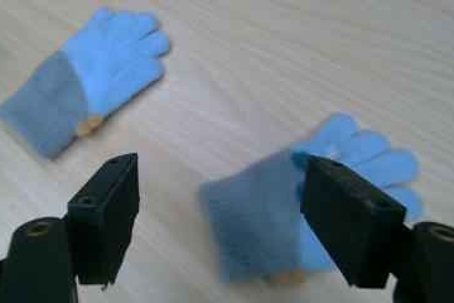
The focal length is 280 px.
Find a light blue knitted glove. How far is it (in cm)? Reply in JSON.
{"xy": [104, 66], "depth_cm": 20.2}
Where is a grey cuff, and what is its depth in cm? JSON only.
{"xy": [44, 110], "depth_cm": 18.5}
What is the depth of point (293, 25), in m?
0.22
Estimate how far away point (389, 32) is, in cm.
21.3
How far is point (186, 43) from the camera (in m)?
0.22
